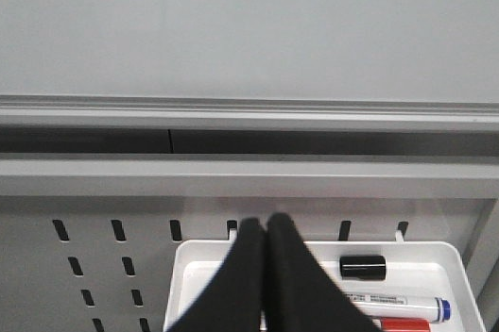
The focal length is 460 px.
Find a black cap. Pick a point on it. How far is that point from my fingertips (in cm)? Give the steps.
Where the fingertips would meet: at (271, 250), depth ~ 11.7 cm
Black cap: at (363, 266), depth ~ 33.9 cm
Ahead = object depth - fingertip depth = 33.9 - 11.7 = 22.2 cm
Right of the fingertips ~ 6.8 cm
Down from the fingertips ~ 7.2 cm
Distance = sqrt(ahead**2 + right**2 + down**2) = sqrt(22.2**2 + 6.8**2 + 7.2**2) = 24.3 cm
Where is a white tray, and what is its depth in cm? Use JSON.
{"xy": [436, 256], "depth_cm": 34.3}
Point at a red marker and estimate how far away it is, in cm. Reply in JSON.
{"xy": [403, 329], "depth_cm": 30.8}
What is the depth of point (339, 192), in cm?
31.7
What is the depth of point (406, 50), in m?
0.266
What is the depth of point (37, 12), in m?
0.241
